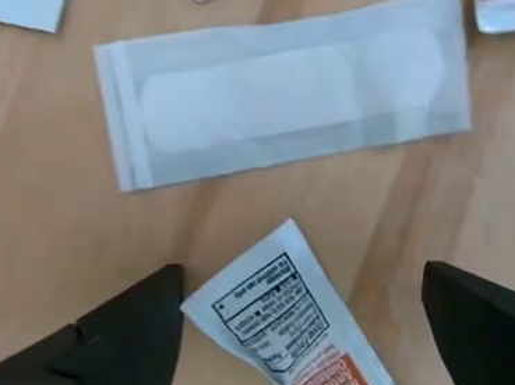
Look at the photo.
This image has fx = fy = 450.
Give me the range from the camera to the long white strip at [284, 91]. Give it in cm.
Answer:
10.7 cm.
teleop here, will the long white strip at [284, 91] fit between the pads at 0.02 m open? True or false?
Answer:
False.
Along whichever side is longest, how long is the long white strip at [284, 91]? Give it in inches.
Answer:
3.5 in.
